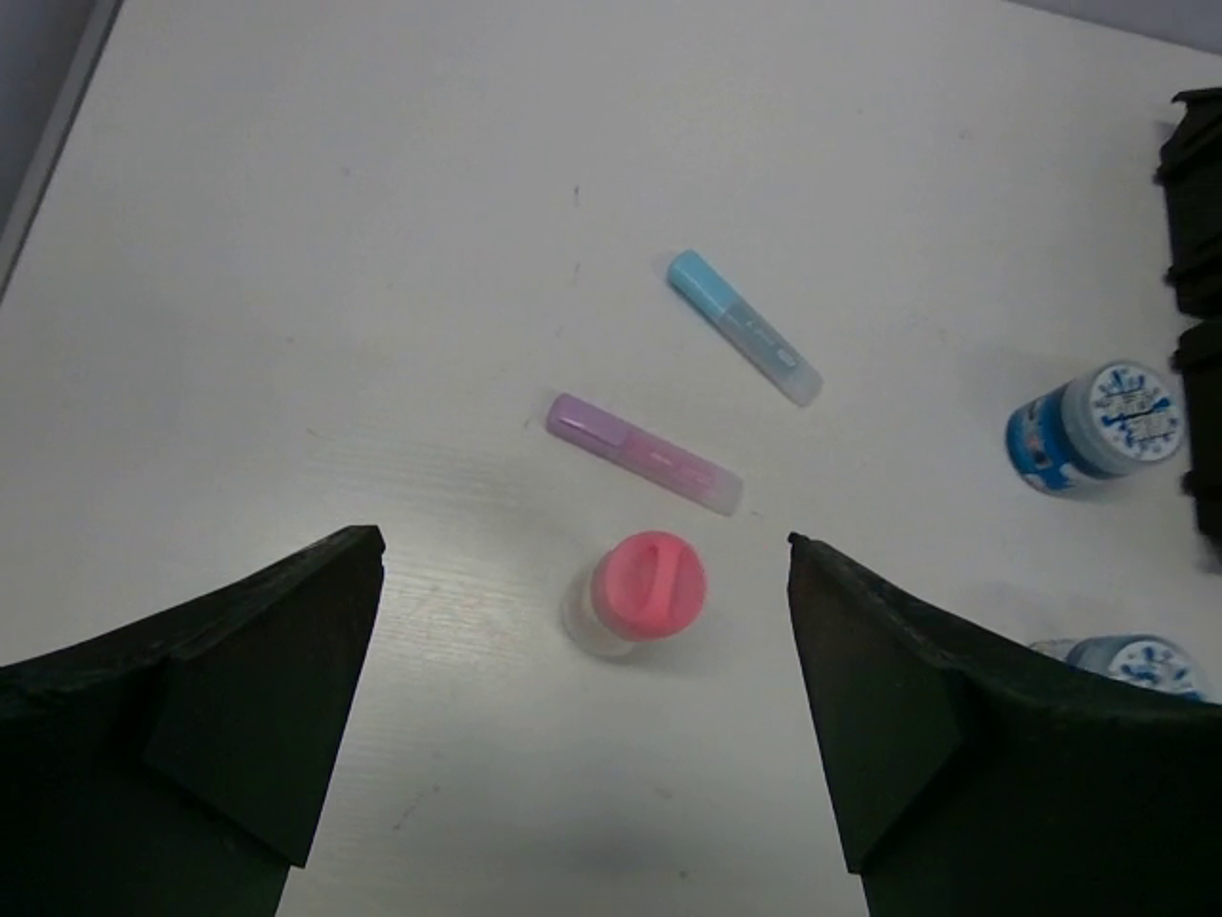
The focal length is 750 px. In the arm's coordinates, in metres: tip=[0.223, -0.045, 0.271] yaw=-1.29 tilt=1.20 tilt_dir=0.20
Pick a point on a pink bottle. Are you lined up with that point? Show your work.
Pink bottle: pixel (642, 593)
Spot straight below the gripper: (505, 643)
Gap right in the image ≈ 0.044 m
Gap up in the image ≈ 0.010 m
Image right, in the arm's axes = (cos(yaw), sin(yaw)) = (cos(-1.29), sin(-1.29)) = (0.277, -0.961)
Image up, in the arm's axes = (-sin(yaw), cos(yaw)) = (0.961, 0.277)
Move = gap right * image right + gap up * image up = 0.044 * (0.277, -0.961) + 0.010 * (0.961, 0.277) = (0.022, -0.040) m
Target = tip + move = (0.223, -0.045) + (0.022, -0.040) = (0.245, -0.085) m
Length of the move = sqrt(0.022^2 + (-0.040)^2) = 0.046 m
Lined up (within 0.02 m)? 0.046 >= 0.02, so no
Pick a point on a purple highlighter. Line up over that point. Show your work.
Purple highlighter: pixel (583, 425)
Spot straight below the gripper: (505, 643)
Gap right in the image ≈ 0.036 m
Gap up in the image ≈ 0.119 m
Image right, in the arm's axes = (cos(yaw), sin(yaw)) = (cos(-1.29), sin(-1.29)) = (0.277, -0.961)
Image up, in the arm's axes = (-sin(yaw), cos(yaw)) = (0.961, 0.277)
Move = gap right * image right + gap up * image up = 0.036 * (0.277, -0.961) + 0.119 * (0.961, 0.277) = (0.124, -0.002) m
Target = tip + move = (0.223, -0.045) + (0.124, -0.002) = (0.347, -0.047) m
Length of the move = sqrt(0.124^2 + (-0.002)^2) = 0.124 m
Already lined up (within 0.02 m)? 0.124 >= 0.02, so no
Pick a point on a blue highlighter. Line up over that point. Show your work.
Blue highlighter: pixel (690, 272)
Spot straight below the gripper: (505, 643)
Gap right in the image ≈ 0.100 m
Gap up in the image ≈ 0.220 m
Image right, in the arm's axes = (cos(yaw), sin(yaw)) = (cos(-1.29), sin(-1.29)) = (0.277, -0.961)
Image up, in the arm's axes = (-sin(yaw), cos(yaw)) = (0.961, 0.277)
Move = gap right * image right + gap up * image up = 0.100 * (0.277, -0.961) + 0.220 * (0.961, 0.277) = (0.239, -0.035) m
Target = tip + move = (0.223, -0.045) + (0.239, -0.035) = (0.462, -0.080) m
Length of the move = sqrt(0.239^2 + (-0.035)^2) = 0.242 m
Already lined up (within 0.02 m)? 0.242 >= 0.02, so no
